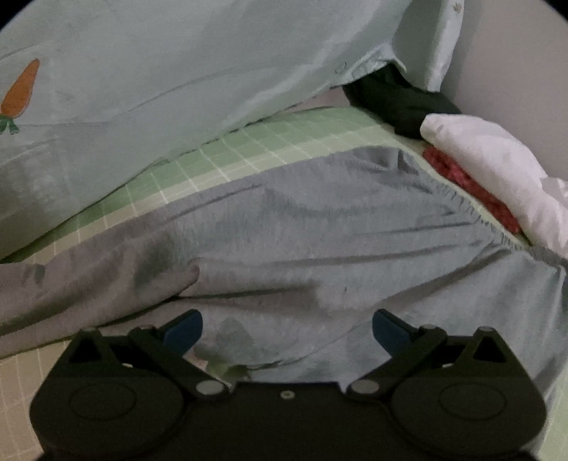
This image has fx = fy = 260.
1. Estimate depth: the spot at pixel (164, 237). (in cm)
The camera is 20.8 centimeters from the spot at pixel (164, 237).
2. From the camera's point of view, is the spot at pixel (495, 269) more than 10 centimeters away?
Yes
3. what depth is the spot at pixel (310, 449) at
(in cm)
The spot at pixel (310, 449) sits about 3.7 centimeters away.
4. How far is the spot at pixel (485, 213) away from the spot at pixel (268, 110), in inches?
13.1 inches or so.
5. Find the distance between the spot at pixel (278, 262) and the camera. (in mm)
Around 220 millimeters.
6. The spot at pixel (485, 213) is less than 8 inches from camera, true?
No
